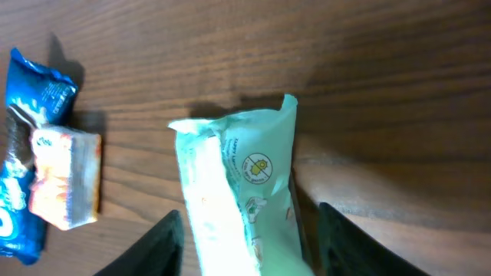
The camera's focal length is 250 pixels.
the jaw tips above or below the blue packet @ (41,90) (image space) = below
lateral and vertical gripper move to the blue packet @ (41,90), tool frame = 16 cm left, then 2 cm up
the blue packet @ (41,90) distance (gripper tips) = 20 cm
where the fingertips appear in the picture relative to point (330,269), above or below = above
